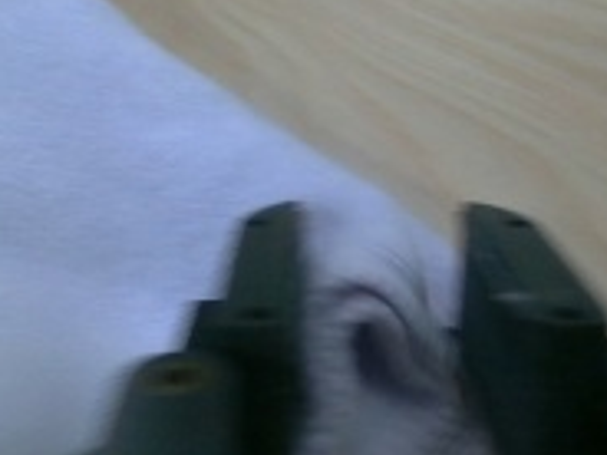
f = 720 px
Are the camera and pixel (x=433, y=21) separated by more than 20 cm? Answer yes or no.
No.
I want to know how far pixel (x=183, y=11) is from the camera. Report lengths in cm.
It's roughly 18 cm from the lens.
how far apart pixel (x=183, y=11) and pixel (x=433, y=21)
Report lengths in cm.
It's about 6 cm.
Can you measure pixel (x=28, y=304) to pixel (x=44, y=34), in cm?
Approximately 8 cm.
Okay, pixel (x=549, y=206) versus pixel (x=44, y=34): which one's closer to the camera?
The nearer one is pixel (x=549, y=206).
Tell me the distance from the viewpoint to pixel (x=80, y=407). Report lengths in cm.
Estimated at 11 cm.
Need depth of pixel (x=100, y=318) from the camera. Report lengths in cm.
That's 12 cm.
